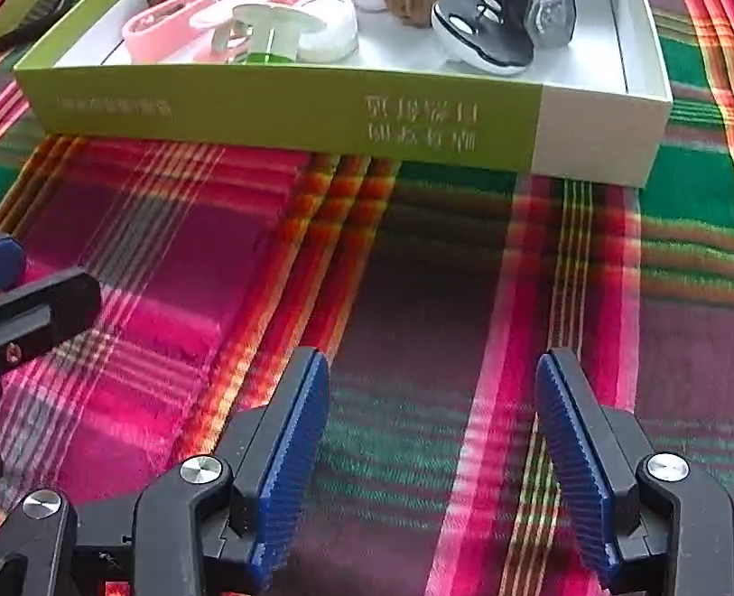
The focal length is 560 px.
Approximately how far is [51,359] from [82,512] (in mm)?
87

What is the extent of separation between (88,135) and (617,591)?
0.228 meters

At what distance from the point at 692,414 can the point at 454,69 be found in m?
0.148

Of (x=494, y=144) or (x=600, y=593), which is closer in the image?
(x=600, y=593)

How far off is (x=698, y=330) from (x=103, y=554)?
14.3 cm

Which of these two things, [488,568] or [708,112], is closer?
[488,568]

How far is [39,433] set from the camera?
0.137 metres

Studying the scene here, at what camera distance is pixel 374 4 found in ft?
0.708

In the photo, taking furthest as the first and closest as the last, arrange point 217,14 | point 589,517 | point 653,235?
point 217,14, point 653,235, point 589,517

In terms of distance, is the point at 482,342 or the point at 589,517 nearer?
the point at 589,517

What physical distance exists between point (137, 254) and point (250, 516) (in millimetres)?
114

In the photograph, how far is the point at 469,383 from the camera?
0.132m

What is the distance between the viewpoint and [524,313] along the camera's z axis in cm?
14.0

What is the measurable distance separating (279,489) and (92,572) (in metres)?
0.035

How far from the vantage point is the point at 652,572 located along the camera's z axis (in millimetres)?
66

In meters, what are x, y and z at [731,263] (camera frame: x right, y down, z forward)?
(0.106, -0.007, 0.137)

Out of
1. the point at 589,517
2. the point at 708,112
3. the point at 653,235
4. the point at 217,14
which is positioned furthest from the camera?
the point at 217,14

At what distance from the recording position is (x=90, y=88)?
17.7 centimetres

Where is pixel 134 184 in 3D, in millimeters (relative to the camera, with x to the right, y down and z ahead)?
(-84, -38, 184)

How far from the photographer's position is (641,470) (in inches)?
3.01

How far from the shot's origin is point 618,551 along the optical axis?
2.67 inches

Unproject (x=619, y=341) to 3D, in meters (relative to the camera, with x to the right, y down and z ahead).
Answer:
(0.064, 0.013, 0.131)

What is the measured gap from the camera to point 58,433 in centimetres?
13.6
